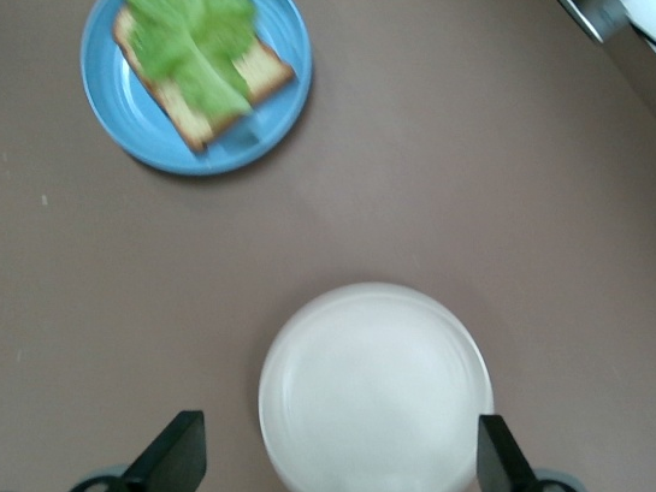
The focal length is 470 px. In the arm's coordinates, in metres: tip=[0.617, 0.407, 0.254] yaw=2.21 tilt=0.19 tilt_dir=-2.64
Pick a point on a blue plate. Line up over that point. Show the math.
Blue plate: at (128, 113)
Spot straight below the gripper: (354, 342)
Gap right in the picture ≈ -0.199 m
Gap up in the picture ≈ 0.208 m
Picture right, in the arm's axes = (cos(yaw), sin(yaw)) = (cos(2.21), sin(2.21)) = (-0.597, 0.803)
Picture up, in the arm's axes = (-sin(yaw), cos(yaw)) = (-0.803, -0.597)
Move = gap right × picture right + gap up × picture up = -0.199 × (-0.597, 0.803) + 0.208 × (-0.803, -0.597) = (-0.048, -0.284) m
Target = tip + move = (0.617, 0.407) + (-0.048, -0.284) = (0.569, 0.123) m
Distance to move = √((-0.048)² + (-0.284)²) = 0.288 m
Already lined up (within 0.02 m)? 0.288 ≥ 0.02, so no
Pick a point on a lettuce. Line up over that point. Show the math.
Lettuce: at (193, 9)
Spot straight below the gripper: (354, 342)
Gap right in the picture ≈ -0.130 m
Gap up in the picture ≈ 0.283 m
Picture right, in the arm's axes = (cos(yaw), sin(yaw)) = (cos(2.21), sin(2.21)) = (-0.597, 0.803)
Picture up, in the arm's axes = (-sin(yaw), cos(yaw)) = (-0.803, -0.597)
Move = gap right × picture right + gap up × picture up = -0.130 × (-0.597, 0.803) + 0.283 × (-0.803, -0.597) = (-0.150, -0.273) m
Target = tip + move = (0.617, 0.407) + (-0.150, -0.273) = (0.467, 0.134) m
Distance to move = √((-0.150)² + (-0.273)²) = 0.311 m
Already lined up (within 0.02 m)? 0.311 ≥ 0.02, so no
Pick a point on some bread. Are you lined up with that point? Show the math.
Bread: at (261, 69)
Spot straight below the gripper: (354, 342)
Gap right in the picture ≈ -0.078 m
Gap up in the picture ≈ 0.241 m
Picture right, in the arm's axes = (cos(yaw), sin(yaw)) = (cos(2.21), sin(2.21)) = (-0.597, 0.803)
Picture up, in the arm's axes = (-sin(yaw), cos(yaw)) = (-0.803, -0.597)
Move = gap right × picture right + gap up × picture up = -0.078 × (-0.597, 0.803) + 0.241 × (-0.803, -0.597) = (-0.147, -0.207) m
Target = tip + move = (0.617, 0.407) + (-0.147, -0.207) = (0.470, 0.200) m
Distance to move = √((-0.147)² + (-0.207)²) = 0.254 m
Lined up (within 0.02 m)? 0.254 ≥ 0.02, so no
